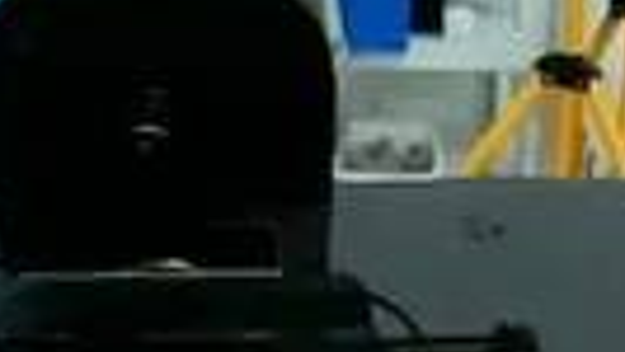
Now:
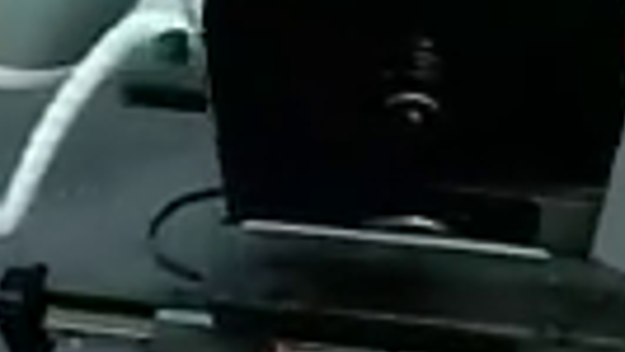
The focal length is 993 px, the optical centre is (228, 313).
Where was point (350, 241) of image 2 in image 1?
[113, 281]
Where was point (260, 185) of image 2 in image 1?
[29, 239]
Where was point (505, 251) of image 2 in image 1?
[251, 274]
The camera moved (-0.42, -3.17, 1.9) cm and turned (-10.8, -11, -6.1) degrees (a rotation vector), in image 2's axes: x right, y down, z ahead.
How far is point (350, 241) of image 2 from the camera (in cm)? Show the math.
Same point in image 1: (113, 281)
Lens distortion: small
Corrected for the turn = (113, 281) rotated by (10.8, 11, 6.1) degrees = (318, 88)
Shift in y = 88 − 241 = -153 px
Pixels from centre = 88 − 313 = -225 px
Depth = (focal length × move down − pixels from centre × move ahead) / shift = (993 × (-3.17) − (-225) × 1.9) / (-153) = (-3147.81 − (-427.5)) / (-153) = -2720.31 / (-153) = 17.8 cm
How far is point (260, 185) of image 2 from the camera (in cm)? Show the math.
Same point in image 1: (29, 239)
Lens distortion: small
Corrected for the turn = (29, 239) rotated by (10.8, 11, 6.1) degrees = (238, 38)
Shift in y = 38 − 185 = -147 px
Pixels from centre = 38 − 313 = -275 px
Depth = (focal length × move down − pixels from centre × move ahead) / shift = (993 × (-3.17) − (-275) × 1.9) / (-147) = (-3147.81 − (-522.5)) / (-147) = -2625.31 / (-147) = 17.9 cm
